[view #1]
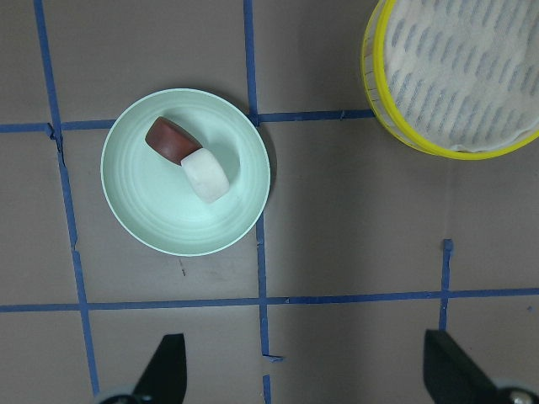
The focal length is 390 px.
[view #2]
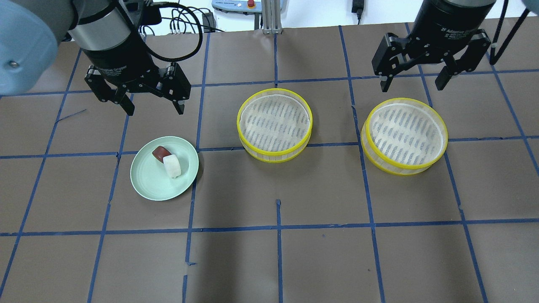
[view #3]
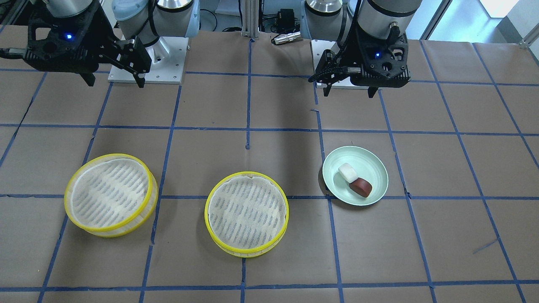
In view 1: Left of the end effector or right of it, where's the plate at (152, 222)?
left
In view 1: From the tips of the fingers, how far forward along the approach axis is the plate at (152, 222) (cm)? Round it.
33cm
